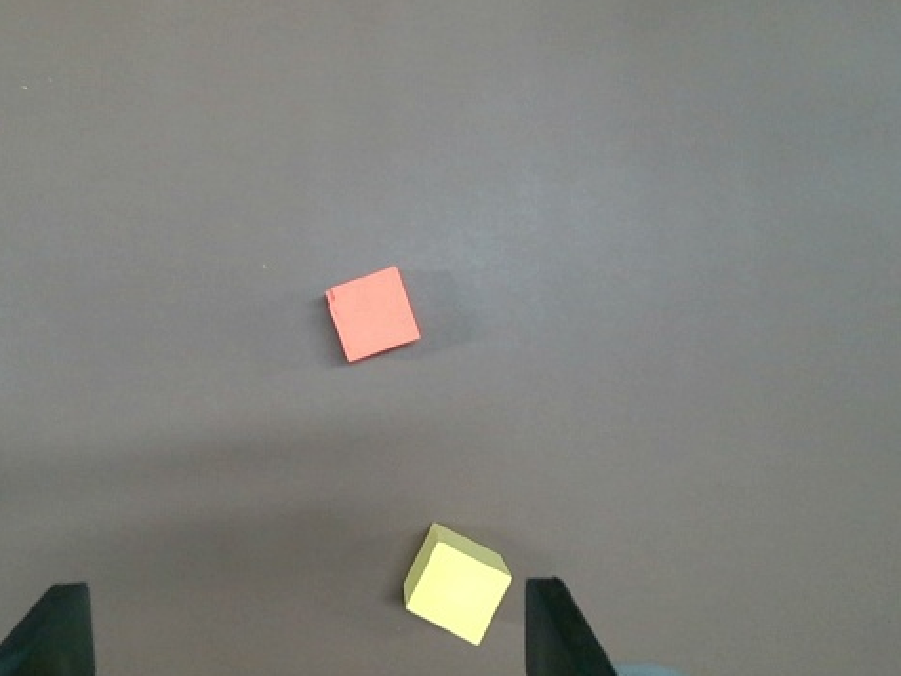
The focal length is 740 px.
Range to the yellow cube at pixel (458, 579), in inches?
22.3
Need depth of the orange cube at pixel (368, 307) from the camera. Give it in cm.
56.6
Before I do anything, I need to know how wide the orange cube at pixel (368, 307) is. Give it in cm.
5.8
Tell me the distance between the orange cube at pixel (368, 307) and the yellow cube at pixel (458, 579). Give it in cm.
22.1
